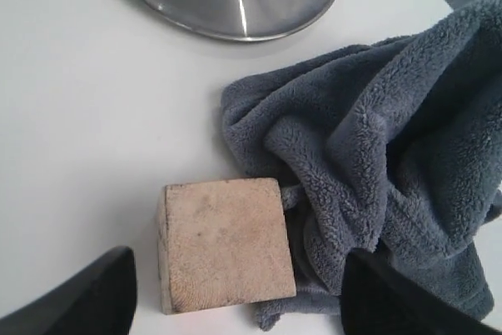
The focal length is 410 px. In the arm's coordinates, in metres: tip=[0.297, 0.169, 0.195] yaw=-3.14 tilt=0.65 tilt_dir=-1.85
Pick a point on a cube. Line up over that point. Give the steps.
Cube: at (226, 242)
Spot straight below the gripper: (186, 295)
Error right in the image ≈ 0.024 m
Error up in the image ≈ 0.033 m
Image right, in the arm's axes = (cos(yaw), sin(yaw)) = (cos(-3.14), sin(-3.14)) = (-1.000, -0.002)
Image up, in the arm's axes = (-sin(yaw), cos(yaw)) = (0.002, -1.000)
Move = error right × image right + error up × image up = 0.024 × (-1.000, -0.002) + 0.033 × (0.002, -1.000) = (-0.024, -0.033) m
Target = tip + move = (0.297, 0.169) + (-0.024, -0.033) = (0.273, 0.136) m
Distance to move = √((-0.024)² + (-0.033)²) = 0.041 m
Lined up to begin with (within 0.02 m)? 0.041 ≥ 0.02, so no
